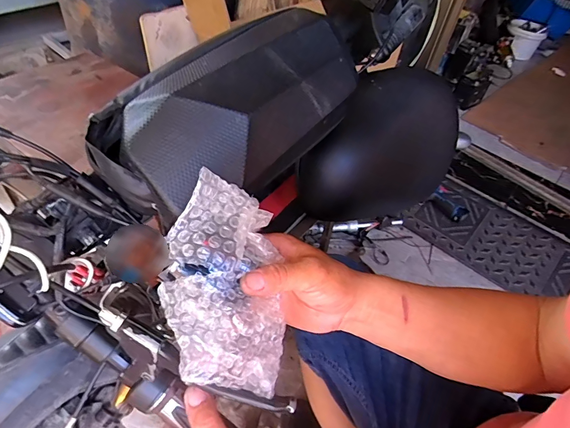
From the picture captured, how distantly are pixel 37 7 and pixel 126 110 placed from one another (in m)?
1.40

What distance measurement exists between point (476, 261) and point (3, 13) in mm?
1755

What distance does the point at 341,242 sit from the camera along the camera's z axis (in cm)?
115.9

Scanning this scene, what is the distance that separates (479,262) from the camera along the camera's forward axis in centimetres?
115.4

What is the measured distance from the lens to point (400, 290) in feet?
1.26

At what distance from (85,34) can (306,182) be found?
103.0 cm

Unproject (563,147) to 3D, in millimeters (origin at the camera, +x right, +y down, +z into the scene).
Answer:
(1155, -274, 1572)

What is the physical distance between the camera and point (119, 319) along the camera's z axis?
311mm

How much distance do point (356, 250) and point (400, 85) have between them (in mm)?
660

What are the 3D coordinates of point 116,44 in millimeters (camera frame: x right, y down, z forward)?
(-503, -506, 1133)

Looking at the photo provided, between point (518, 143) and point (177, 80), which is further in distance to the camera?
point (518, 143)

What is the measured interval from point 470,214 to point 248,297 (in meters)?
1.10

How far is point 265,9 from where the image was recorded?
4.171 feet

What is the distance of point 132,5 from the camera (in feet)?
3.50

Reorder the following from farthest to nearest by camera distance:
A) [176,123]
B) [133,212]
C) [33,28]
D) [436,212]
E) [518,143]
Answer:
[518,143] → [33,28] → [436,212] → [133,212] → [176,123]

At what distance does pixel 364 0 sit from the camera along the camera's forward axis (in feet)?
1.70

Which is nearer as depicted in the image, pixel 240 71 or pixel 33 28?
pixel 240 71

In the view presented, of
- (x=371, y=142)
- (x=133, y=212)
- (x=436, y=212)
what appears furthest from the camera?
(x=436, y=212)

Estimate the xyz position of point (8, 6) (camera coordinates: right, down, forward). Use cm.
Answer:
(-94.0, -70.3, 128.7)

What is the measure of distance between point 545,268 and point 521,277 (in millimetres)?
81

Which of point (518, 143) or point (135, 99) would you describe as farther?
point (518, 143)

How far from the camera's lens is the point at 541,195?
1.32m

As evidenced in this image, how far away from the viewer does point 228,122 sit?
1.078 feet
